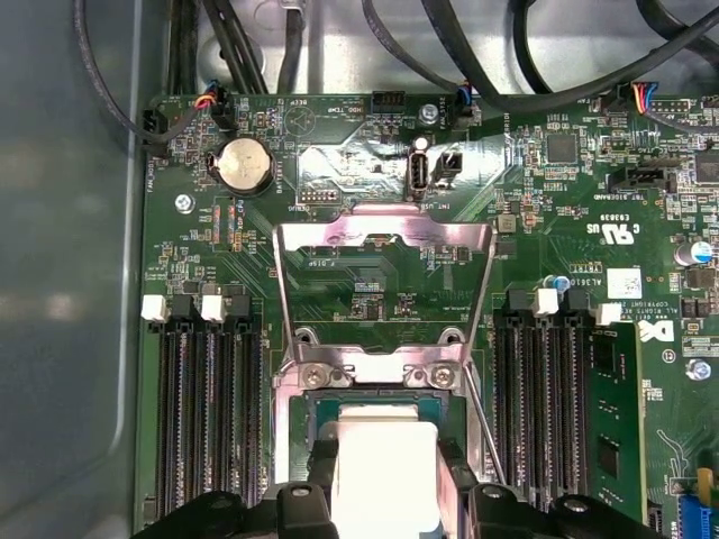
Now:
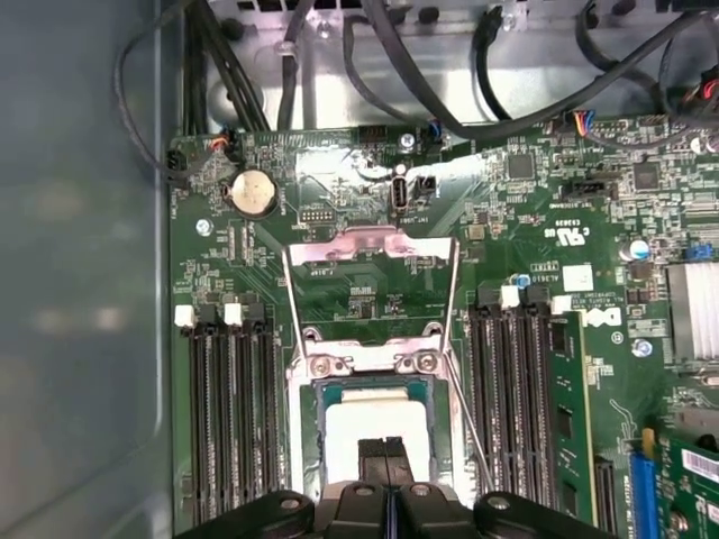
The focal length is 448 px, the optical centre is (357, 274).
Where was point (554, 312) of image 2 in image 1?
[600, 323]
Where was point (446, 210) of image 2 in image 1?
[472, 196]
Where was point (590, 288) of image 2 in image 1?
[638, 295]
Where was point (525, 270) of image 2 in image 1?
[562, 271]
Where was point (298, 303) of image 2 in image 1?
[290, 297]
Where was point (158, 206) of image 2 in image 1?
[131, 175]
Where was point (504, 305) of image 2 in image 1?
[540, 312]
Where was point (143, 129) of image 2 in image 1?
[115, 82]
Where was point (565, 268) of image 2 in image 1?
[610, 271]
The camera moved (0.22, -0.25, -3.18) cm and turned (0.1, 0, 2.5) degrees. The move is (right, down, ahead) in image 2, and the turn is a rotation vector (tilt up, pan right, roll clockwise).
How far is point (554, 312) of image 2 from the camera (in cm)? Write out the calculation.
Same point in image 1: (600, 323)
Lens distortion: small
Without the rotation = (600, 323) rotated by (-0.1, 0, -2.5) degrees = (602, 313)
Parallax in x = 602 - 554 = 48 px
Pixels from centre = 602 - 357 = 245 px
Depth = (focal length · move right - pixels from centre · move ahead) / parallax = (448 · 0.22 - 245 · (-3.18)) / 48 = (98.56 - (-779.1)) / 48 = 877.66 / 48 = 18.3 cm
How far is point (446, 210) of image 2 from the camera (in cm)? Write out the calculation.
Same point in image 1: (472, 196)
Lens distortion: small
Without the rotation = (472, 196) rotated by (-0.1, 0, -2.5) degrees = (468, 192)
Parallax in x = 468 - 446 = 22 px
Pixels from centre = 468 - 357 = 111 px
Depth = (focal length · move right - pixels from centre · move ahead) / parallax = (448 · 0.22 - 111 · (-3.18)) / 22 = (98.56 - (-352.98)) / 22 = 451.54 / 22 = 20.5 cm
